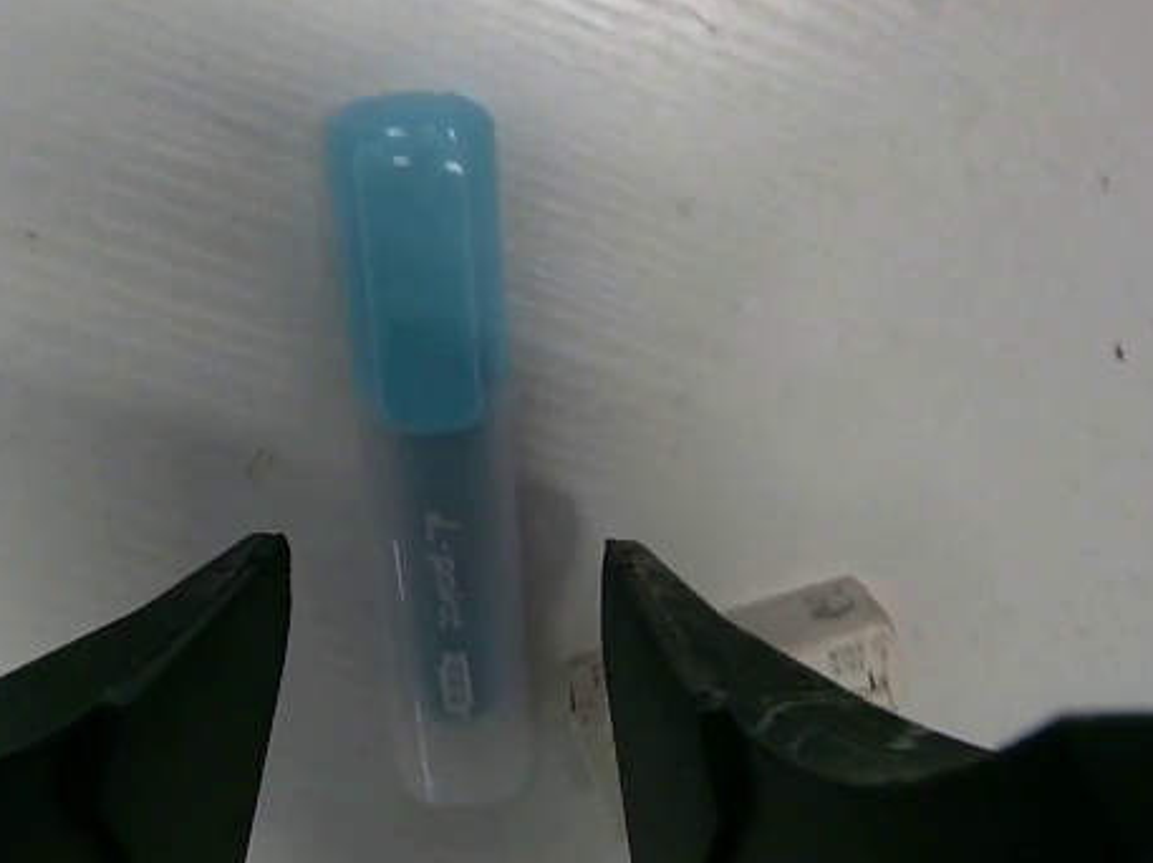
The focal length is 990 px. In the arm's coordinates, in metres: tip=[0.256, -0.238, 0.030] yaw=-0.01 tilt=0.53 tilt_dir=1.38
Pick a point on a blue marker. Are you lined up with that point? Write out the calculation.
Blue marker: pixel (412, 185)
Where the gripper would land: (438, 547)
Error right in the image ≈ -0.004 m
Error up in the image ≈ 0.055 m
Image right, in the arm's axes = (cos(yaw), sin(yaw)) = (cos(-0.01), sin(-0.01)) = (1.000, -0.010)
Image up, in the arm's axes = (-sin(yaw), cos(yaw)) = (0.010, 1.000)
Move = error right × image right + error up × image up = -0.004 × (1.000, -0.010) + 0.055 × (0.010, 1.000) = (-0.003, 0.055) m
Target = tip + move = (0.256, -0.238) + (-0.003, 0.055) = (0.253, -0.183) m
Length of the move = √((-0.003)² + 0.055²) = 0.055 m
Lined up (within 0.02 m)? 0.055 ≥ 0.02, so no
